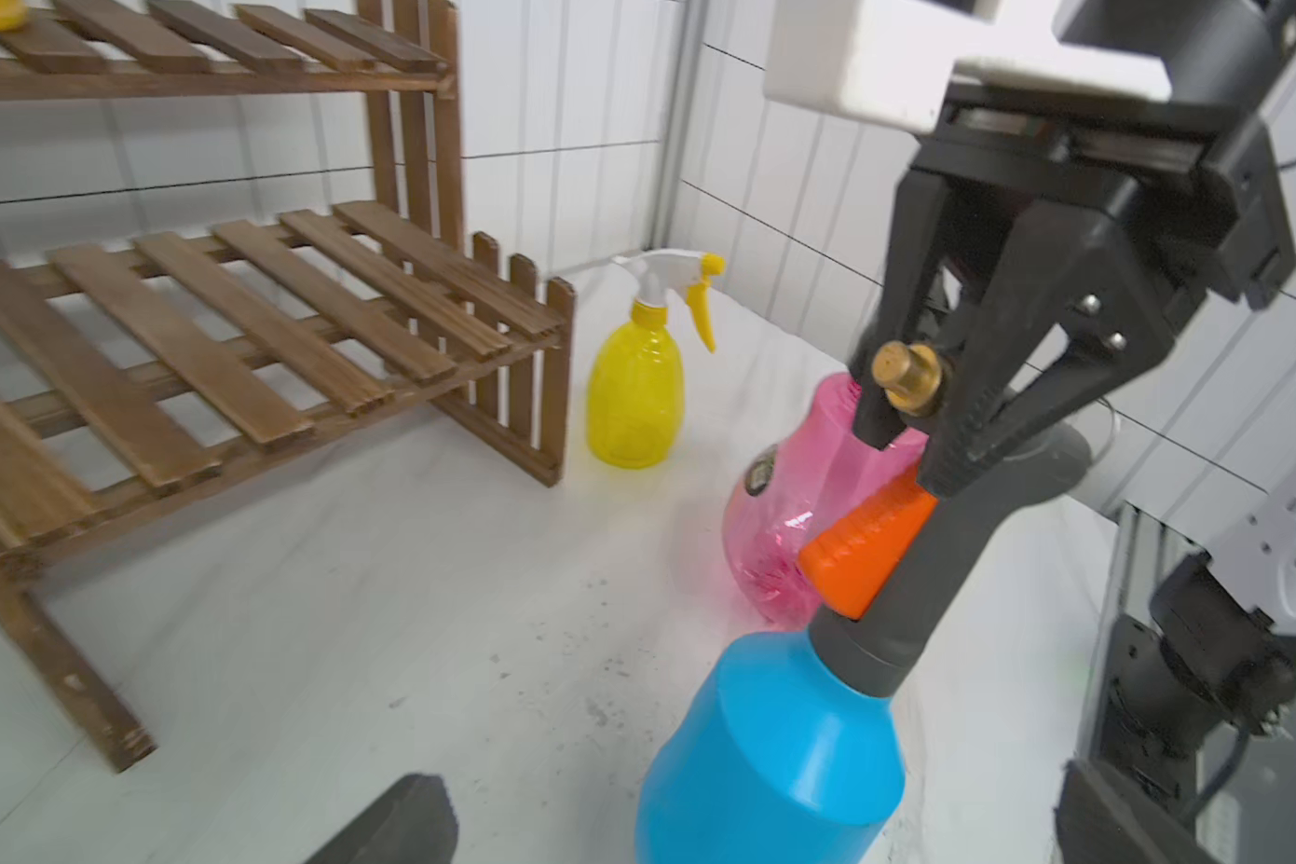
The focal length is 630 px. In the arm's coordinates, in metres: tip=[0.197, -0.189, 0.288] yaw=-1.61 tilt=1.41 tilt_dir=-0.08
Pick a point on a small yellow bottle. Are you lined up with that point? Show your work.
Small yellow bottle: at (635, 389)
Where the gripper would land if lowered vertically: below the picture
Gap right in the picture ≈ -0.030 m
Gap up in the picture ≈ 0.387 m
Picture right, in the arm's axes = (cos(yaw), sin(yaw)) = (cos(-1.61), sin(-1.61)) = (-0.039, -0.999)
Picture up, in the arm's axes = (-sin(yaw), cos(yaw)) = (0.999, -0.039)
Move = gap right × picture right + gap up × picture up = -0.030 × (-0.039, -0.999) + 0.387 × (0.999, -0.039) = (0.388, 0.015) m
Target = tip + move = (0.197, -0.189) + (0.388, 0.015) = (0.585, -0.174) m
Length of the move = √(0.388² + 0.015²) = 0.388 m
Lined up (within 0.02 m)? 0.388 ≥ 0.02, so no
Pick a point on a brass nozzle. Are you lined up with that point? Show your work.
Brass nozzle: at (906, 372)
Where the gripper would land if lowered vertically: below the picture
Gap right in the picture ≈ 0.051 m
Gap up in the picture ≈ 0.115 m
Picture right, in the arm's axes = (cos(yaw), sin(yaw)) = (cos(-1.61), sin(-1.61)) = (-0.039, -0.999)
Picture up, in the arm's axes = (-sin(yaw), cos(yaw)) = (0.999, -0.039)
Move = gap right × picture right + gap up × picture up = 0.051 × (-0.039, -0.999) + 0.115 × (0.999, -0.039) = (0.113, -0.055) m
Target = tip + move = (0.197, -0.189) + (0.113, -0.055) = (0.310, -0.244) m
Length of the move = √(0.113² + (-0.055)²) = 0.126 m
Lined up (within 0.02 m)? 0.126 ≥ 0.02, so no
